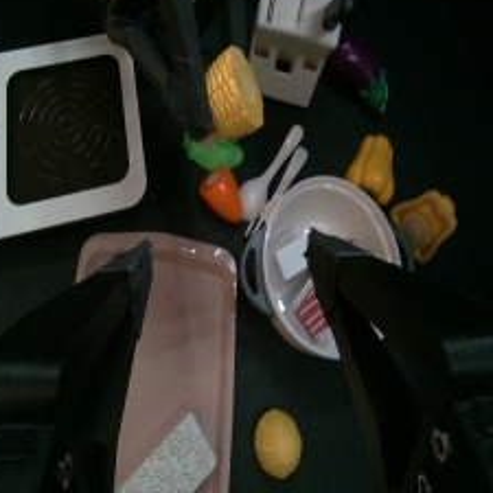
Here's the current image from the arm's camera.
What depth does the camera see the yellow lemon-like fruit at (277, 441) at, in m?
approx. 0.270 m
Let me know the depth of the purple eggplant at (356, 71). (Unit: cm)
approx. 37.4 cm
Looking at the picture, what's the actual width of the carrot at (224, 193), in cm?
approx. 3.1 cm
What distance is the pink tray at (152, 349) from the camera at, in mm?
approx. 304 mm
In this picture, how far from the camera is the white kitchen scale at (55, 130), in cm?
approx. 32.9 cm
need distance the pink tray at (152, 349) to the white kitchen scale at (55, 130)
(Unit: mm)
approx. 180 mm
